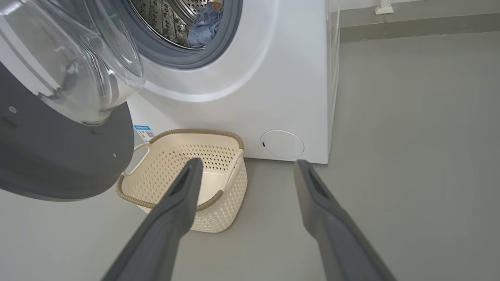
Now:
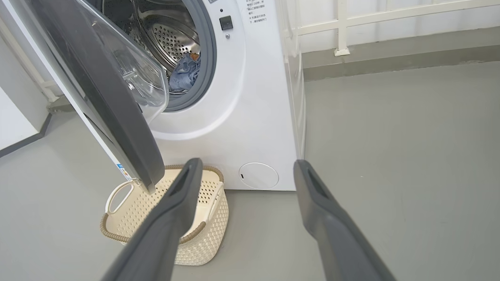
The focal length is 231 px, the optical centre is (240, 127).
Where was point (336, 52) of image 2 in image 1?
[377, 10]
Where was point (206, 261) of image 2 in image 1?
[222, 230]
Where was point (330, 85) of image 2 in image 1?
[366, 49]
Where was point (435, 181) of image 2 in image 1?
[485, 163]
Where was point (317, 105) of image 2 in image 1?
[349, 71]
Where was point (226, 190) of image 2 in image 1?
[245, 158]
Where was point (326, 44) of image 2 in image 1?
[367, 1]
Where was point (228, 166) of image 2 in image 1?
[248, 133]
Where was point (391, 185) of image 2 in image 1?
[431, 164]
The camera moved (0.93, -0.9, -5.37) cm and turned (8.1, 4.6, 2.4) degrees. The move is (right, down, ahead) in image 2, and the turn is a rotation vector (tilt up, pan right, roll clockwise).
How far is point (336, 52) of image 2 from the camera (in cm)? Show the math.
Match in image 1: (377, 10)
Lens distortion: small
With the camera's turn undone = (377, 10) rotated by (-8.1, -4.6, -2.4) degrees = (342, 48)
Parallax in x = 342 - 336 = 6 px, too small to triangulate
Estimated depth: about 109.1 cm
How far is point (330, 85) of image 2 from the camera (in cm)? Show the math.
Match in image 1: (366, 49)
Lens distortion: small
With the camera's turn undone = (366, 49) rotated by (-8.1, -4.6, -2.4) degrees = (336, 82)
Parallax in x = 336 - 330 = 6 px, too small to triangulate
Estimated depth: about 108.8 cm
